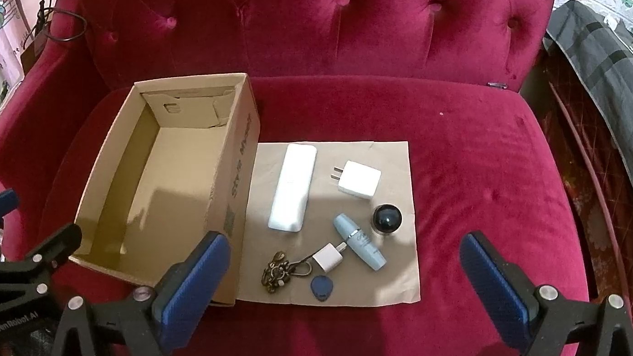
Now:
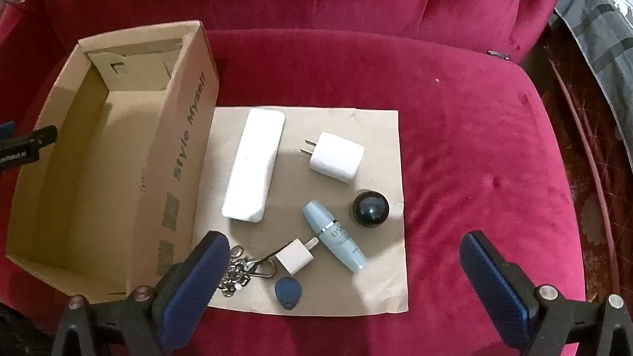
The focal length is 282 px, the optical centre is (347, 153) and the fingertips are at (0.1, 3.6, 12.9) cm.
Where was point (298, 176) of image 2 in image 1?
[329, 194]
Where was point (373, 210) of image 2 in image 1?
[389, 219]
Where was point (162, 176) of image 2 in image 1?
[224, 194]
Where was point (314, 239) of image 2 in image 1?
[343, 243]
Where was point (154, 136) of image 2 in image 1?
[217, 166]
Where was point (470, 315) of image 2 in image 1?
[478, 307]
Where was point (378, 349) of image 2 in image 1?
[397, 334]
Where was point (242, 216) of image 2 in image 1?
[284, 227]
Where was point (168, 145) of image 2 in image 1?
[228, 172]
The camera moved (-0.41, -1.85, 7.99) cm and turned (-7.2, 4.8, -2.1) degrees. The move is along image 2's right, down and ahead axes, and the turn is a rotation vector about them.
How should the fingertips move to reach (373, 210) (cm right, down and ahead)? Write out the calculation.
Same point in image 1: (389, 219)
Lens distortion: small
With the camera's turn undone = (389, 219) rotated by (7.2, -4.8, 2.1) degrees = (363, 183)
Parallax in y = 183 − 210 = -27 px
Pixels from centre = 183 − 153 = 30 px
Depth = (focal length × move down − pixels from centre × move ahead) / parallax = (282 × (-1.85) − 30 × 7.99) / (-27) = (-521.7 − 239.7) / (-27) = -761.4 / (-27) = 28.2 cm
Right of the camera ≈ 2.7 cm
Down from the camera ≈ 5.9 cm
From the fingertips = (right, down, depth) − fingertips = (2.7, 5.9, 28.2) − (0.1, 3.6, 12.9) = (2.6, 2.3, 15.3) cm
Is that point where the fingertips would close? no
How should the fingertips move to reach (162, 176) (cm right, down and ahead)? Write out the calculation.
Same point in image 1: (224, 194)
Lens distortion: too large to triangulate
Depth ≈ 20.7 cm
Right of the camera ≈ -16.1 cm
Down from the camera ≈ 2.0 cm
From the fingertips = (right, down, depth) − fingertips = (-16.1, 2.0, 20.7) − (0.1, 3.6, 12.9) = (-16.2, -1.6, 7.8) cm
Is that point where the fingertips would close? no
